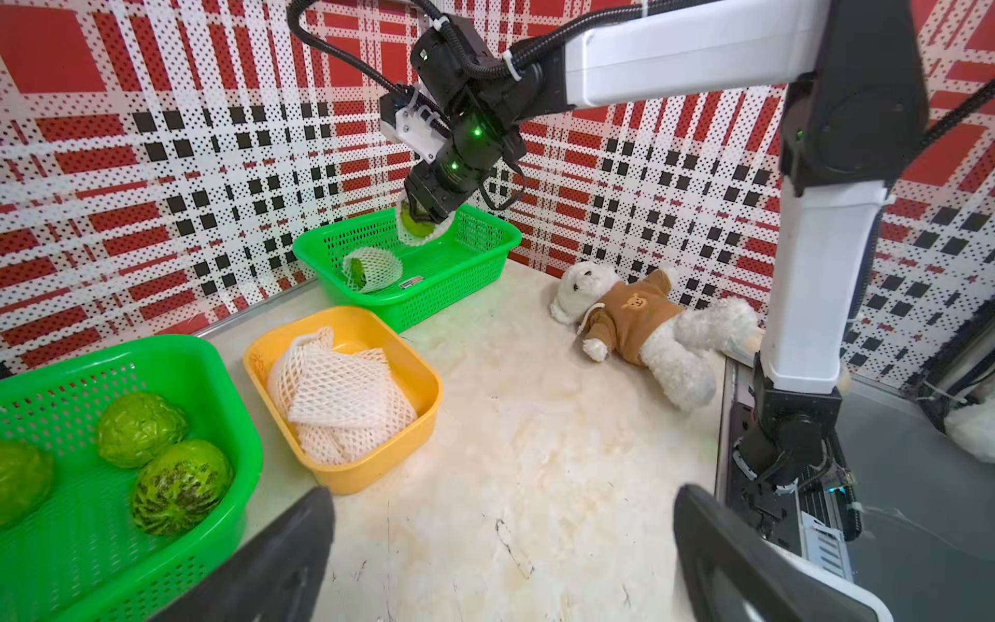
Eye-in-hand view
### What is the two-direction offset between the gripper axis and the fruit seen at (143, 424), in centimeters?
36cm to the left, then 17cm down.

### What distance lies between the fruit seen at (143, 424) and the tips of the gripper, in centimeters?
44cm.

